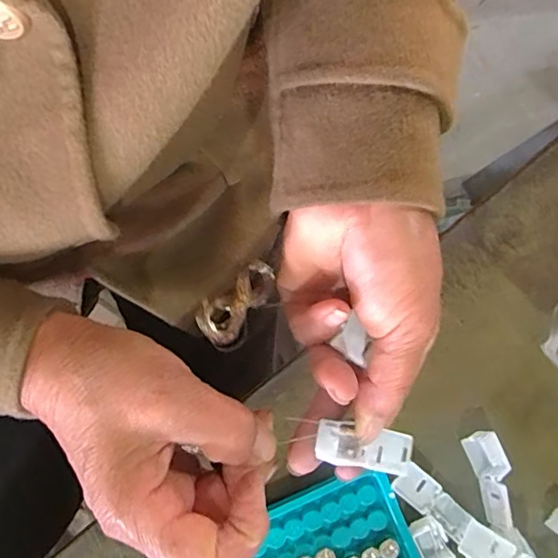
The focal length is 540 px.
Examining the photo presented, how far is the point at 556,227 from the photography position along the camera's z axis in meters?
0.341

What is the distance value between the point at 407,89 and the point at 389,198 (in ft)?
0.155

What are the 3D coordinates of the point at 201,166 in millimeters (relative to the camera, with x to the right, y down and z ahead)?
(-50, -73, 350)

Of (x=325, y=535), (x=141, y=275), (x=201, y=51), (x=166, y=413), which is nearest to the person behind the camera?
(x=201, y=51)

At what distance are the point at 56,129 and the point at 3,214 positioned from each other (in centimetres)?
4.4

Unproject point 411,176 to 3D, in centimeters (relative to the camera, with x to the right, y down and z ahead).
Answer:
(5.2, -4.0, 21.4)

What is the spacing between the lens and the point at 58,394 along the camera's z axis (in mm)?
215

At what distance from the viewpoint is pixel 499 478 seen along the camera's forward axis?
31.2 cm

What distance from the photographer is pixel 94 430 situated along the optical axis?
0.206 m

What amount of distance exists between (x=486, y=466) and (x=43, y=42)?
0.310m

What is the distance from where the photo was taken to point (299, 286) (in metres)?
0.254

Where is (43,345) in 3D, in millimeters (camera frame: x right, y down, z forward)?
(-95, 27, 219)

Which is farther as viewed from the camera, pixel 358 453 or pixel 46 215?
pixel 358 453

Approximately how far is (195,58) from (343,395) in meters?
0.135

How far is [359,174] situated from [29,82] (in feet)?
0.416

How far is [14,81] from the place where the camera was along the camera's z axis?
0.639 feet

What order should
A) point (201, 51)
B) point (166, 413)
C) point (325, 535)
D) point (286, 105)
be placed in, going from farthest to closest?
point (325, 535) → point (286, 105) → point (166, 413) → point (201, 51)

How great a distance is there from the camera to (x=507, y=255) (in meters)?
0.337

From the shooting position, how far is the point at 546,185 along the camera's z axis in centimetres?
34.4

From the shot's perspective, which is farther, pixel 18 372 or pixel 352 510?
pixel 352 510

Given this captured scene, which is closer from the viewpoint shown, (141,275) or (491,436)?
(491,436)

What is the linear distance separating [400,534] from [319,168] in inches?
8.44

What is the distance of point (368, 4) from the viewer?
219mm
